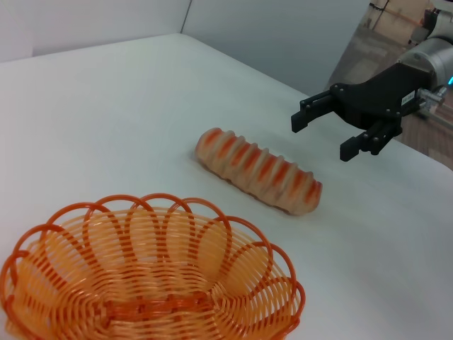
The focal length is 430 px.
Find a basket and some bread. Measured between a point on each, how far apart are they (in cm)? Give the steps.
Basket: pixel (281, 285), depth ≈ 30.9 cm
Bread: pixel (258, 171), depth ≈ 43.6 cm
Difference across the image ≈ 8.3 cm
Depth difference = 43.6 - 30.9 = 12.7 cm
Distance = √(difference across the image² + depth difference²) = √(8.3² + 12.7²) = 15.2 cm
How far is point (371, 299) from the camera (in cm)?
37.7
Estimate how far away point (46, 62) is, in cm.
53.7
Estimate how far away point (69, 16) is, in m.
0.557
